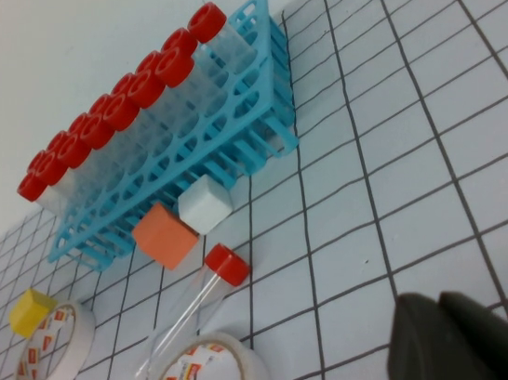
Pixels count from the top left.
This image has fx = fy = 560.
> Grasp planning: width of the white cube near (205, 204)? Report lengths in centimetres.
Somewhere near 4.2 cm.
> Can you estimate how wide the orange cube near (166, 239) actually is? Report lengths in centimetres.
About 4.7 cm, judging by the image.
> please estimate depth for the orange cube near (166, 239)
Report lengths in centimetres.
The depth is 45.1 cm.
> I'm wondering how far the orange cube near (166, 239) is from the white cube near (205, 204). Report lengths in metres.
That's roughly 0.043 m.
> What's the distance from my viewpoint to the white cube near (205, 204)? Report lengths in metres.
Approximately 0.441 m.
